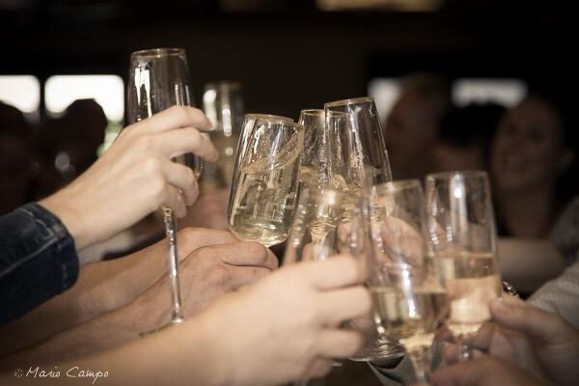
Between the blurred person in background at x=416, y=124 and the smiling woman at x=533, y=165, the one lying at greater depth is the blurred person in background.
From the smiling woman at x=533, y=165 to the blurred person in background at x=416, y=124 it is 0.50 m.
